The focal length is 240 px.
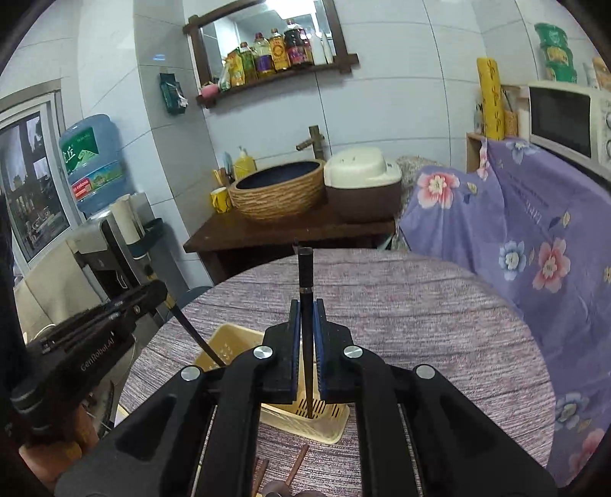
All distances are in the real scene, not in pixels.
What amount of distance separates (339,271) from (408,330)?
21.5 cm

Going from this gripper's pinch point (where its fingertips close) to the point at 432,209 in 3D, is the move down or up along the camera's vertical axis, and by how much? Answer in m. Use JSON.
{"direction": "up", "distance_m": 0.146}

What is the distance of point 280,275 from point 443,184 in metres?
0.533

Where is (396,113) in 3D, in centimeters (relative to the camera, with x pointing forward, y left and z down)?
(88.8, -41.2, -60.3)

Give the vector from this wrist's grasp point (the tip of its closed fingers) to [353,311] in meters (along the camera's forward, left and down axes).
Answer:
(0.289, -0.086, 0.083)

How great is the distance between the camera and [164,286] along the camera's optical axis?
0.518 ft

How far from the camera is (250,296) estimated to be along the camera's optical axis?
514mm

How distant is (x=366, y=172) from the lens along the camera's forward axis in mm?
598

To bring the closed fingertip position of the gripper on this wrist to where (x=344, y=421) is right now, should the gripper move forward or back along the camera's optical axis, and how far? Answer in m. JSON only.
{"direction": "forward", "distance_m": 0.113}

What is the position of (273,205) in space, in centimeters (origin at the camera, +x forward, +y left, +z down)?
(75.5, 10.5, -13.4)

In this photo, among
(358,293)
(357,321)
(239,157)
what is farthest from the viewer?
(239,157)

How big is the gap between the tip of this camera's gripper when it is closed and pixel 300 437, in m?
0.245

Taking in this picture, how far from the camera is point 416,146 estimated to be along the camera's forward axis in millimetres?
955

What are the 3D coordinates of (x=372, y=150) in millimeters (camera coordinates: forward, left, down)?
(724, -223, -325)

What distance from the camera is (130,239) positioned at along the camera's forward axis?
0.688 metres

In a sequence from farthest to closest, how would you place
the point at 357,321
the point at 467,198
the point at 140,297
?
the point at 467,198
the point at 357,321
the point at 140,297

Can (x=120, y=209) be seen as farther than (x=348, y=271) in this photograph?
Yes

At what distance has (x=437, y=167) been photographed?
0.676 m

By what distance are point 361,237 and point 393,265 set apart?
0.798 ft

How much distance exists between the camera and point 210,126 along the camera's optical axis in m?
1.034

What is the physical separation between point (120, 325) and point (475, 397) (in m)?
0.388

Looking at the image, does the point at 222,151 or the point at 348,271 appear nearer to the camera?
the point at 348,271

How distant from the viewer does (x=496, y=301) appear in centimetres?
32.3

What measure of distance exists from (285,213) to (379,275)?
415 millimetres

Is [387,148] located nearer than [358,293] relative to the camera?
No

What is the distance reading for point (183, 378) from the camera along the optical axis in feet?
0.201

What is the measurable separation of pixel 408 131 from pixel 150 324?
1.473 metres
